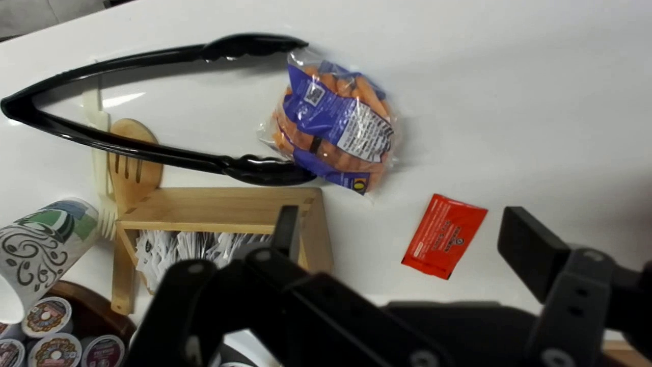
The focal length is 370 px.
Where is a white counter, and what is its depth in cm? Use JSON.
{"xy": [535, 102], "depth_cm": 25.5}
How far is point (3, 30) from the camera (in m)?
1.197
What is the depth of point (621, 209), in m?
0.275
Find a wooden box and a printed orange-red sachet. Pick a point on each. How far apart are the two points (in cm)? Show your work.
Wooden box: pixel (219, 202), depth ≈ 33.4 cm
Printed orange-red sachet: pixel (446, 236), depth ≈ 32.1 cm
Difference across the image ≈ 20.1 cm
Depth difference = 33.4 - 32.1 = 1.3 cm
Distance = √(difference across the image² + depth difference²) = √(20.1² + 1.3²) = 20.1 cm
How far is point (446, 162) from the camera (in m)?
0.291
